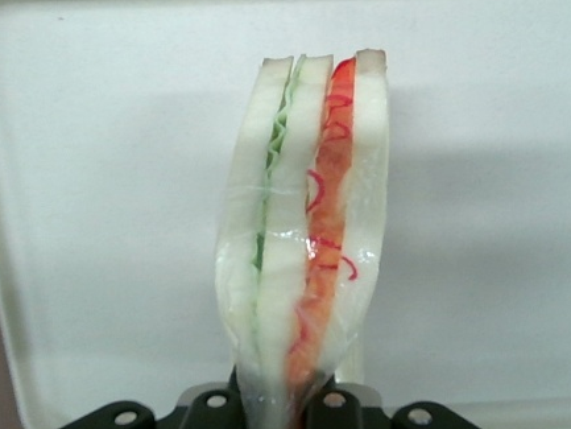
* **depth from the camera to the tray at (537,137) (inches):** 10.4
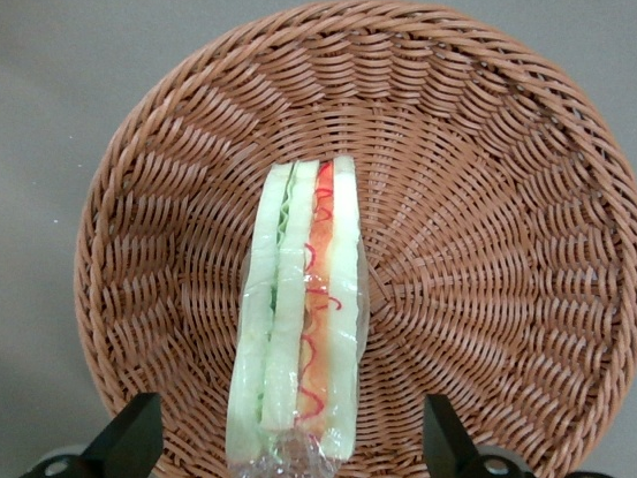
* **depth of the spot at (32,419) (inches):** 11.8
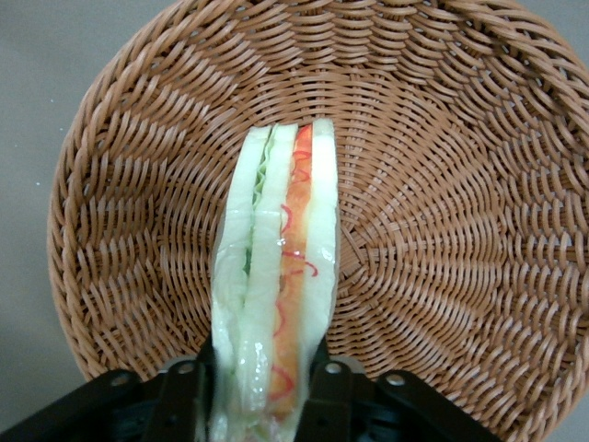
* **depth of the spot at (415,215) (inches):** 8.4
